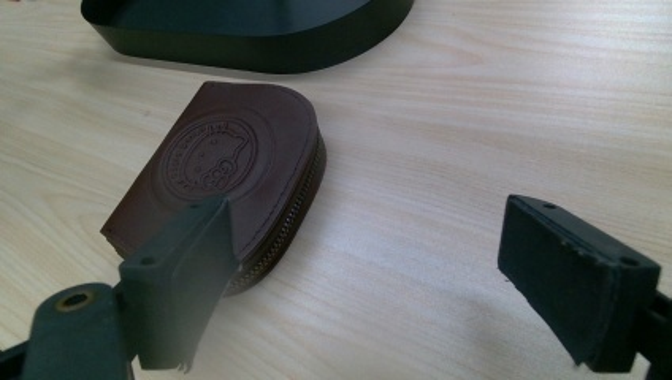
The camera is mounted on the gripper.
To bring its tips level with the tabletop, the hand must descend 4.6 cm.
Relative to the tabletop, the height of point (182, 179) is 2.9 cm.
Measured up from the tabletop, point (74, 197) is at 0.0 cm.
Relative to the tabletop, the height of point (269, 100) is 2.8 cm.
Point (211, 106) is 2.8 cm above the tabletop.
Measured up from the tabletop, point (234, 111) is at 2.8 cm.
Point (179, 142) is 2.9 cm above the tabletop.
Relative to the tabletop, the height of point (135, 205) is 2.8 cm.
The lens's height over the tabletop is 14.5 cm.
